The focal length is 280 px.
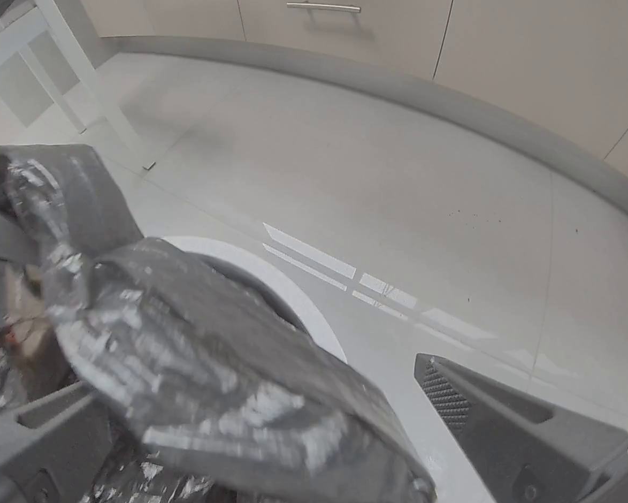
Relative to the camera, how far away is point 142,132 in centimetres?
58.2

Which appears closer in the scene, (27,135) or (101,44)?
(27,135)

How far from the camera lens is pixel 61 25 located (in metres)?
0.22

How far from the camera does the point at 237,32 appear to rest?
54.1cm

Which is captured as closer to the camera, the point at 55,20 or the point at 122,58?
the point at 55,20

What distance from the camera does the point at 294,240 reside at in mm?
450

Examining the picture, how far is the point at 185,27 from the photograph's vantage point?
571 mm

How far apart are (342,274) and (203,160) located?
0.37 m

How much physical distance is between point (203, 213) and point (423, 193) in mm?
403

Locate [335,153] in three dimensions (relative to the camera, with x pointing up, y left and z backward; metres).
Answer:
(0.191, -0.046, -0.529)

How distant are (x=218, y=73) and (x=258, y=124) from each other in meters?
0.30

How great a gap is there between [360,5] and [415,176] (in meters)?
0.34

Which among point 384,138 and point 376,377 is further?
point 384,138

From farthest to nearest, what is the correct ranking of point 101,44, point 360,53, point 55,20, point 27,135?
point 101,44 > point 27,135 > point 360,53 > point 55,20

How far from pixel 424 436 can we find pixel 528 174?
21.16 inches

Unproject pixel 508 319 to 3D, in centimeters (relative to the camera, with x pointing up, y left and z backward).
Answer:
(-11.0, -30.6, -39.1)

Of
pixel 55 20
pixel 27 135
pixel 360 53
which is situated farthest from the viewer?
pixel 27 135

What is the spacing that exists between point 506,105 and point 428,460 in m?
0.59

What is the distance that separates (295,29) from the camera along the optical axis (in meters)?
0.49

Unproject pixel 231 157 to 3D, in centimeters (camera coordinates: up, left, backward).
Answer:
(19.2, 16.7, -53.0)

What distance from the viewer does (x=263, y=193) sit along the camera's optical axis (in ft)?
1.61

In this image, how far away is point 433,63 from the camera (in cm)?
43.4

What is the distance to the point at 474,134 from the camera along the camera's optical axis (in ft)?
1.82
